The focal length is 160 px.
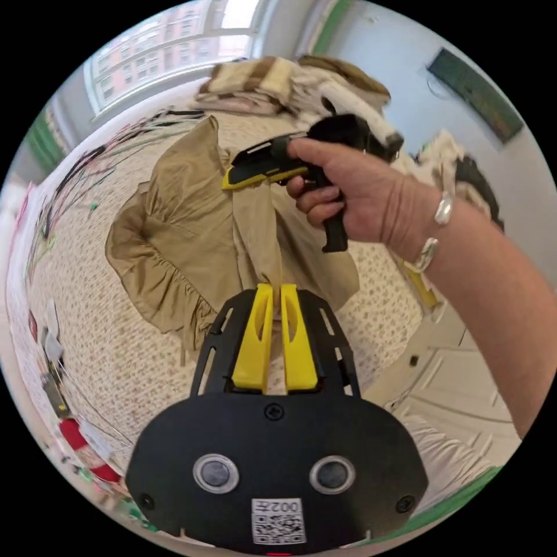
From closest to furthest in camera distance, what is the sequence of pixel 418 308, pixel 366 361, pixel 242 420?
pixel 242 420 < pixel 366 361 < pixel 418 308

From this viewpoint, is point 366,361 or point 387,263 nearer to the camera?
point 366,361

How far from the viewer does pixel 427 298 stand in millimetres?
328

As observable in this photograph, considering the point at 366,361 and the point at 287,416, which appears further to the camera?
the point at 366,361

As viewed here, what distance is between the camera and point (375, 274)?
13.32 inches

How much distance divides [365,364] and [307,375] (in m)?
0.31

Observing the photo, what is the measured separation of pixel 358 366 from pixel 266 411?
0.32 meters

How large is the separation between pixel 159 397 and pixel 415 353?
4.990 ft

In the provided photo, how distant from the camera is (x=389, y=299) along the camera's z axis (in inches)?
13.12

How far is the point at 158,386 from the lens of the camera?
221 mm

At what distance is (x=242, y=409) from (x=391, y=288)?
40.5cm

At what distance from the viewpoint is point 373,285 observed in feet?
1.09

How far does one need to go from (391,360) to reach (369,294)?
0.560ft

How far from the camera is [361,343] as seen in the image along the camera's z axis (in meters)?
0.30

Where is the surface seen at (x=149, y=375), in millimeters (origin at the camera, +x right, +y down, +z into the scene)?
(-253, 176, 222)

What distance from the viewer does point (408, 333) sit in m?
0.33

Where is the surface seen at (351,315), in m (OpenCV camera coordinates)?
(0.142, 0.063, 0.311)

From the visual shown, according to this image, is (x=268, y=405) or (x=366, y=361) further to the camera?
(x=366, y=361)

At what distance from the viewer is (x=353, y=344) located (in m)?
0.30

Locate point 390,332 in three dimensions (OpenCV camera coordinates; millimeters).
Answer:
(253, 111, 319)

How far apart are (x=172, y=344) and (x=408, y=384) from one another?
1530 millimetres

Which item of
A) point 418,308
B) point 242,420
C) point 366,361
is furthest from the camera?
point 418,308

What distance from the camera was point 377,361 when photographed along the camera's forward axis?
11.83 inches
